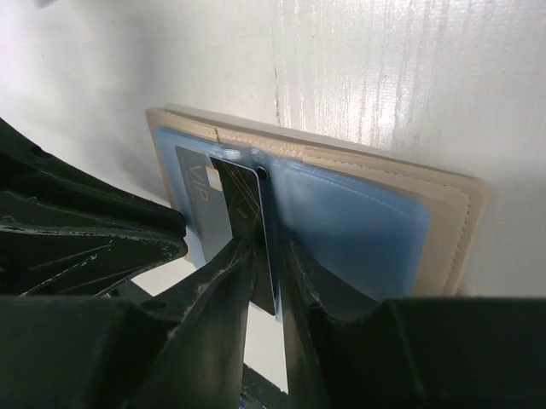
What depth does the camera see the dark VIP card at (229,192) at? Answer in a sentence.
I'd estimate 15.0cm.
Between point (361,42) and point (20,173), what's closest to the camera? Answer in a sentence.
The closer one is point (361,42).
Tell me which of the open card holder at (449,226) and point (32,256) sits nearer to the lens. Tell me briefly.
The open card holder at (449,226), it seems.
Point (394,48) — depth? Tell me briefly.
Somewhere near 9.4cm.
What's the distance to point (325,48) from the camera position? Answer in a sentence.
It's roughly 10.7cm from the lens.
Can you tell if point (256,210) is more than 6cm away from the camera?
Yes.
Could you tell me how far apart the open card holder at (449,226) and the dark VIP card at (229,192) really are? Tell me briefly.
Around 8.8cm, point to point.
